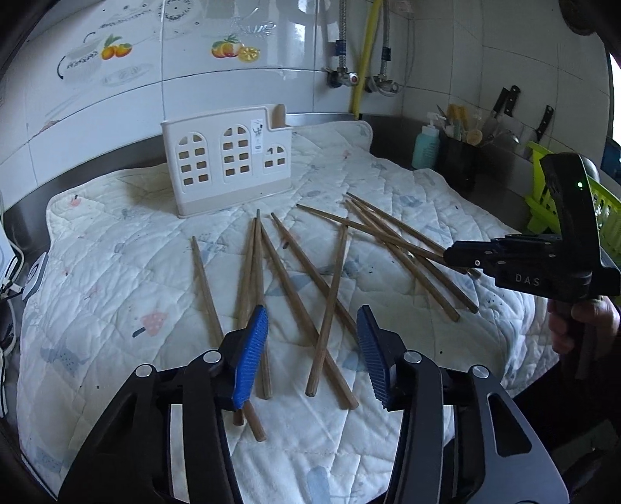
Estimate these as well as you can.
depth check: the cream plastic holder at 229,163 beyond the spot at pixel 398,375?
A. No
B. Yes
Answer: B
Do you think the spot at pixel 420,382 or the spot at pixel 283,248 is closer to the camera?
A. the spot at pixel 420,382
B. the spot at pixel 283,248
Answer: A
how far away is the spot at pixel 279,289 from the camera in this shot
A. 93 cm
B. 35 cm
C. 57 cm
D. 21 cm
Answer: D
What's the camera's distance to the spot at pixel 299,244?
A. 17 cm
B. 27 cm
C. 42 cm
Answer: B
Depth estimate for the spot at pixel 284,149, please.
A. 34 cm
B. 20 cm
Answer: A
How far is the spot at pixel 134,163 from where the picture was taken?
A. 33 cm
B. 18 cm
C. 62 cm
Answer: A
